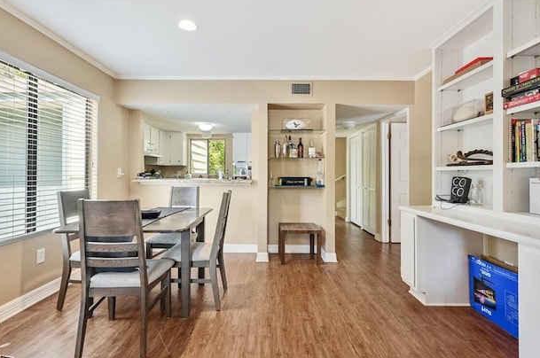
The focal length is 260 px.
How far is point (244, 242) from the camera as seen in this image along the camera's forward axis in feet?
12.5

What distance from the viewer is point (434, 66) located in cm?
262

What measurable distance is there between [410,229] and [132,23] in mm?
3106

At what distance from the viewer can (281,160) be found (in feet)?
12.7

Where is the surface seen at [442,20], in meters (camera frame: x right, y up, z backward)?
(1.48, 1.36, -2.22)

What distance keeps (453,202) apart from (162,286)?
265 cm

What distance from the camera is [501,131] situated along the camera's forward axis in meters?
1.88

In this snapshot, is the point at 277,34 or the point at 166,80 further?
the point at 166,80

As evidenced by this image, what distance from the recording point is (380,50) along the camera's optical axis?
2729mm

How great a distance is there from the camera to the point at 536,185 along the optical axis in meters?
1.75

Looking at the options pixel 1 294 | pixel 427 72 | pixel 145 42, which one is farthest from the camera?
pixel 427 72

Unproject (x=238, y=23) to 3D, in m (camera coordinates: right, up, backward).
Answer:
(-0.27, 1.36, -2.24)

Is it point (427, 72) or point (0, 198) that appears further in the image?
point (427, 72)

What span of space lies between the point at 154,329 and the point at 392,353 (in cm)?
165

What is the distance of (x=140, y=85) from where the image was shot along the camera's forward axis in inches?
137

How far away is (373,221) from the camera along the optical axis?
489cm

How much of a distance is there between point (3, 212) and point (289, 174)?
10.1 ft

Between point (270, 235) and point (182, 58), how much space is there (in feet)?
8.58

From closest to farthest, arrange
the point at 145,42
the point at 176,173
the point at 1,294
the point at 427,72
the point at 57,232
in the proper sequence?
the point at 57,232
the point at 1,294
the point at 145,42
the point at 427,72
the point at 176,173

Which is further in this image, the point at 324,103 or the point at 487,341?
the point at 324,103

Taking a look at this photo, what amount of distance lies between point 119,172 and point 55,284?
1551 mm

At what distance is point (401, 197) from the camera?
438 cm

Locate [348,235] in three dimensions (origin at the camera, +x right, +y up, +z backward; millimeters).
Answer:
(1534, -1099, -5016)
